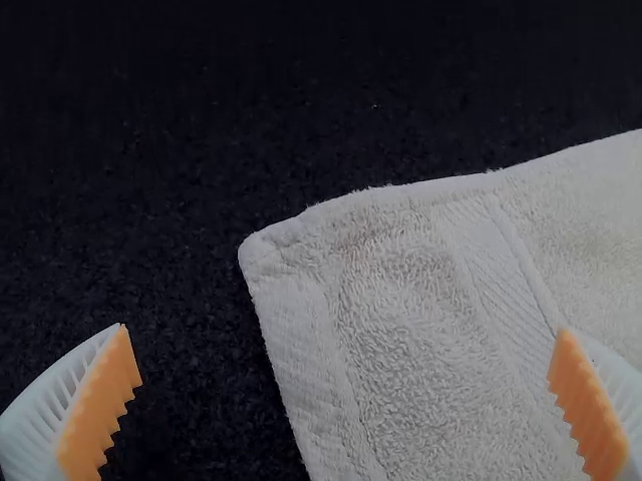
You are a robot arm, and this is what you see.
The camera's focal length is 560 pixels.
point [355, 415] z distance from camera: 135 millimeters.
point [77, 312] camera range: 136 millimeters.
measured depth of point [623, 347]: 156 millimeters.
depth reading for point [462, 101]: 195 millimeters.
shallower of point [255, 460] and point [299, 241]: Point [255, 460].
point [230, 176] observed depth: 164 millimeters.
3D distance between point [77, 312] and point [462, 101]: 150 millimeters.
